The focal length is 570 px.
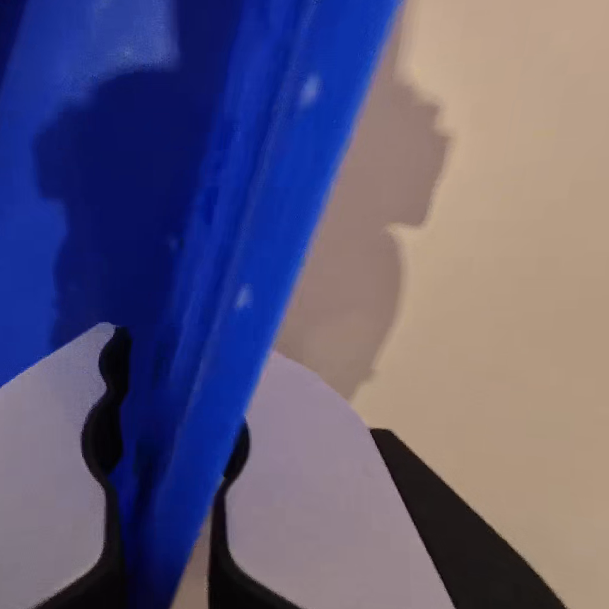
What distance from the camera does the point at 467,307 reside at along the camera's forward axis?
0.546 feet

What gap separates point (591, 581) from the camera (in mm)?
220

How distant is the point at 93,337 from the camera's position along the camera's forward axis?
114 millimetres

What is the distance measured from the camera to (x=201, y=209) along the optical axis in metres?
0.125

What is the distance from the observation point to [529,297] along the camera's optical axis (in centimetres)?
16.5

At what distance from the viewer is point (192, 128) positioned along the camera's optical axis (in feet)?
0.465

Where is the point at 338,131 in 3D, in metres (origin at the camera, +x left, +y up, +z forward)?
(-0.002, 0.016, 0.060)

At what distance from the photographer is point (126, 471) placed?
128 millimetres

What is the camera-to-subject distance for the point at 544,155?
14.8 cm

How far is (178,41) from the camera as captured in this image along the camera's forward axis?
0.438ft
